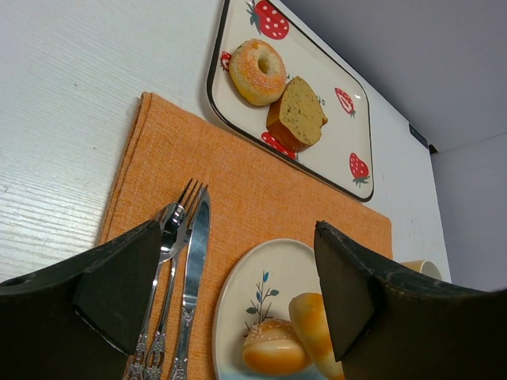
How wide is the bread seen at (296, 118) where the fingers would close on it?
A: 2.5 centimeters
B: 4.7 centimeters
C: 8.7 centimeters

C

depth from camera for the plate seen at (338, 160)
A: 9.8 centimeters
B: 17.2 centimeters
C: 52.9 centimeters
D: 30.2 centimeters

C

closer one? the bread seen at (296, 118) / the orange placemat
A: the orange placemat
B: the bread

A

